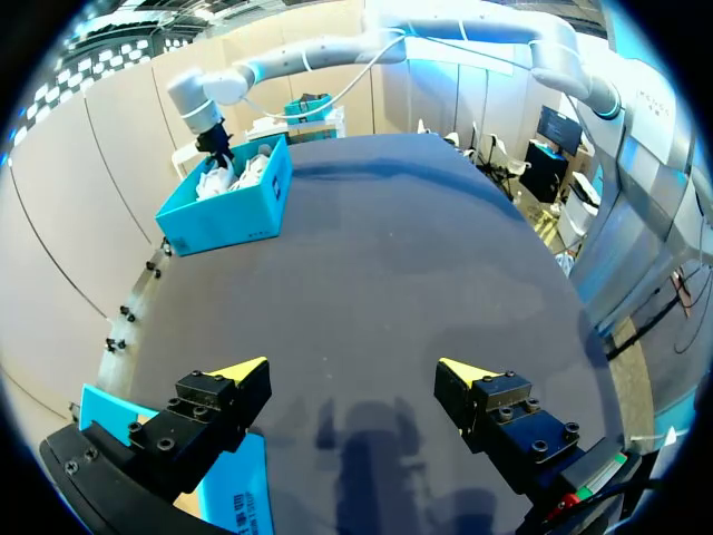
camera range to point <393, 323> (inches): 14.1
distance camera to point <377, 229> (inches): 19.9
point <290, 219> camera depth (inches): 21.9
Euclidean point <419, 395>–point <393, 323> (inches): 4.7
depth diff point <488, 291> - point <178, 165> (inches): -52.4
